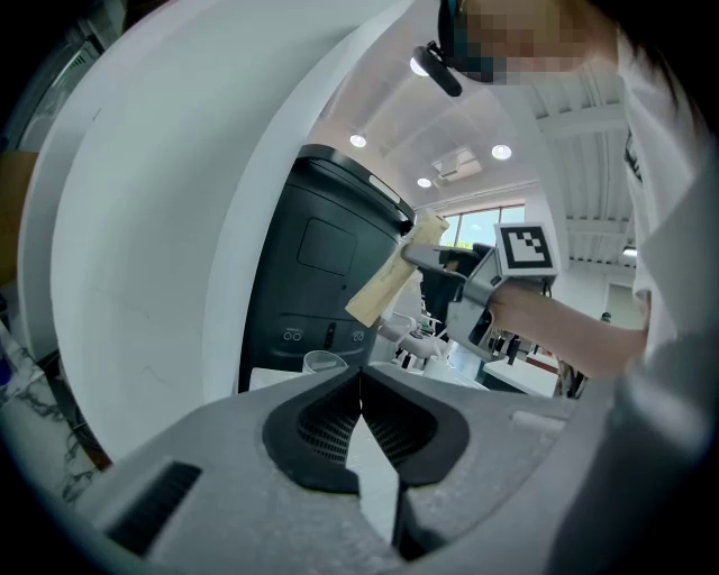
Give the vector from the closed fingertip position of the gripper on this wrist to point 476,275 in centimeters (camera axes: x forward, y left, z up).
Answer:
(4.9, -11.7, 6.1)

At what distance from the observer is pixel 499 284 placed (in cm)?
14.3

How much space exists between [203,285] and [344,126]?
6420 mm

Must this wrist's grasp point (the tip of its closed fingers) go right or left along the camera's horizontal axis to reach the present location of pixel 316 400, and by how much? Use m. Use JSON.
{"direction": "left", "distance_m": 0.027}

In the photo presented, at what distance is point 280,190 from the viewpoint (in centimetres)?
29.0

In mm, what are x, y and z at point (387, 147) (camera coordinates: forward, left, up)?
(4638, -913, 4431)

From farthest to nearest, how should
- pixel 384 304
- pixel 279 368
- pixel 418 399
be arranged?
pixel 279 368
pixel 384 304
pixel 418 399

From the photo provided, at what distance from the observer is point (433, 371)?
42.0 cm

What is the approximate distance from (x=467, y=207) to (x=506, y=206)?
4.222ft

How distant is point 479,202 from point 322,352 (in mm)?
6549

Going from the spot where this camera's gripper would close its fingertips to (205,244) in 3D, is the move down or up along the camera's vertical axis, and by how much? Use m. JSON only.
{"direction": "up", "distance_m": 0.082}

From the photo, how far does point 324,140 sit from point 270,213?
589.0 cm

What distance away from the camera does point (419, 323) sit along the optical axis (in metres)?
1.423

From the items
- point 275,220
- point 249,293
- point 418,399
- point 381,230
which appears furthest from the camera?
point 381,230

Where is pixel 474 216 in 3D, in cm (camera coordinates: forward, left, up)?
(506.1, -405.2, 235.9)

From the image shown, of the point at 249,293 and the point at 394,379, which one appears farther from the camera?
the point at 249,293

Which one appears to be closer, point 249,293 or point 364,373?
point 364,373

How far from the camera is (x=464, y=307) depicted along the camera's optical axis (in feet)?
0.557

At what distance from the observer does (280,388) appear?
74 millimetres

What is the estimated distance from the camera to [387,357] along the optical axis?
1.205 m

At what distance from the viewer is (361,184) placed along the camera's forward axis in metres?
0.419

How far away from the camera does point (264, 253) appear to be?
0.365 m

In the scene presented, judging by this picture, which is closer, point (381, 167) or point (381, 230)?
point (381, 230)

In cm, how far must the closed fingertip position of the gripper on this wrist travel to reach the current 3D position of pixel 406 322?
103.2

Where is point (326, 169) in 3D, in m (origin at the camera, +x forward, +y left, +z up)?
(0.390, 0.085, 0.298)

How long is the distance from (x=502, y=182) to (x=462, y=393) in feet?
20.598

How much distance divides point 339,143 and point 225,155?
6.157 metres
